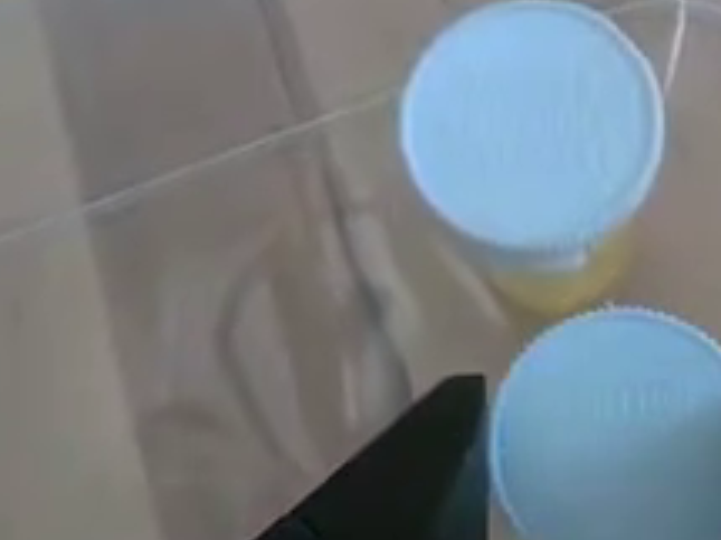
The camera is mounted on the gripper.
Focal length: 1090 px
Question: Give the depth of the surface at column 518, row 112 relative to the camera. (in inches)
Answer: About 4.2 in.

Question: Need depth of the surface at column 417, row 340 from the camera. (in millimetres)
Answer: That's 173 mm.

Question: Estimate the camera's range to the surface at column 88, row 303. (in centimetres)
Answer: It's roughly 18.6 cm from the lens.

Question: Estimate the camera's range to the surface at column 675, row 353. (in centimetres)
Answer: Approximately 9.9 cm.

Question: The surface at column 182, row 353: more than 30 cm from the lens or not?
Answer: No

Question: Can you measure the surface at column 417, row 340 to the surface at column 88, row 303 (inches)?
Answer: Best guess: 2.1 in.

